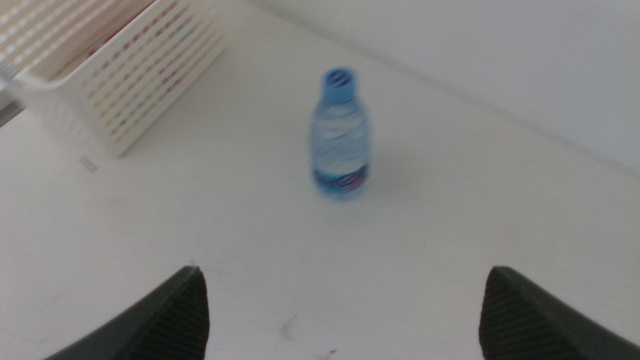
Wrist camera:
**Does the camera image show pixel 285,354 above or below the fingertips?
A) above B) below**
B

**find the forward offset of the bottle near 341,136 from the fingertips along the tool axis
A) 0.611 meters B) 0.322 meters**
B

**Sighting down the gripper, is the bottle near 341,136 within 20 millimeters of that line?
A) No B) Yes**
A

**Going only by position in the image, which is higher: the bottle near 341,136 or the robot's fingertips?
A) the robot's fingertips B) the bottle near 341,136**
B

